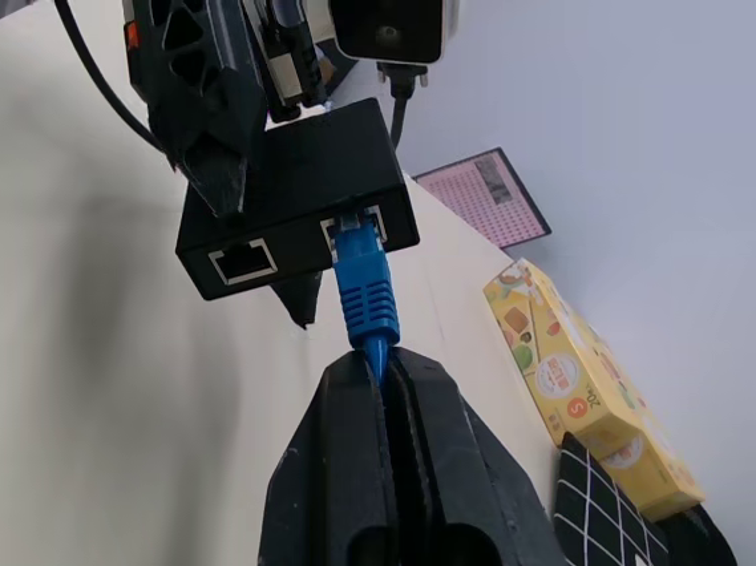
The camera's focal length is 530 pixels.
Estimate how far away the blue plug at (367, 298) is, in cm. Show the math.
Actual size ≈ 1.0 cm
Edges: (342, 304), (393, 293)
Apparent size = √((393 − 342)² + (304 − 293)²) = 52 px
Depth = focal length × actual size / apparent size = 530 × 1.0 / 52 = 10.2 cm
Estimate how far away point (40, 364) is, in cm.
19.1
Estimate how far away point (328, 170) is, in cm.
14.1
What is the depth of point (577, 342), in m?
0.51
